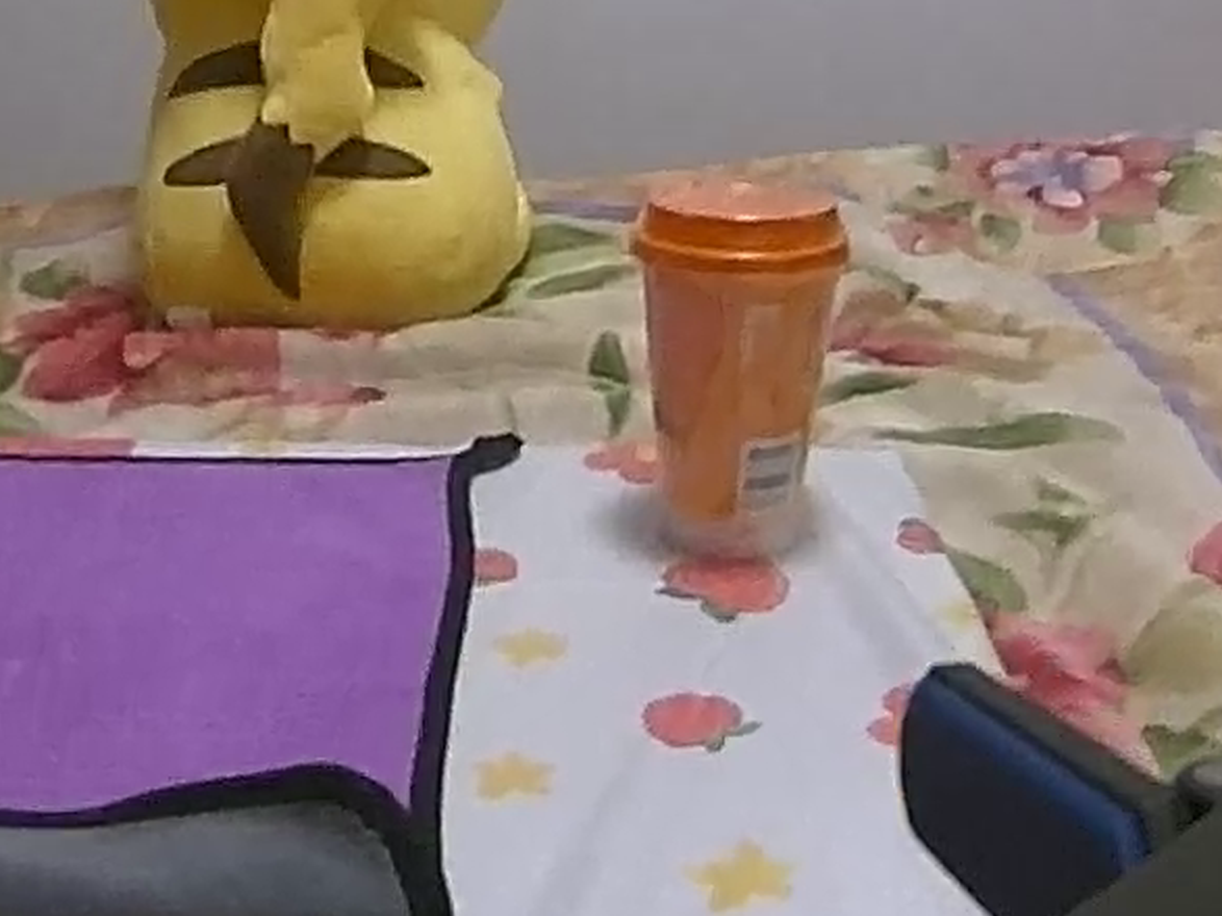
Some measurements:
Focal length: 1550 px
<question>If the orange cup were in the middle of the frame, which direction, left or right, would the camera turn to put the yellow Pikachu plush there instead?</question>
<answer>left</answer>
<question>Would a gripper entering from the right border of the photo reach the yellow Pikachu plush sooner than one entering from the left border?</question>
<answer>no</answer>
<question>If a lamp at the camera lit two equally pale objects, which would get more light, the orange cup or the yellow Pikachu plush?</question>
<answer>the orange cup</answer>
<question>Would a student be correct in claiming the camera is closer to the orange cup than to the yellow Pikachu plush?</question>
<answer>yes</answer>
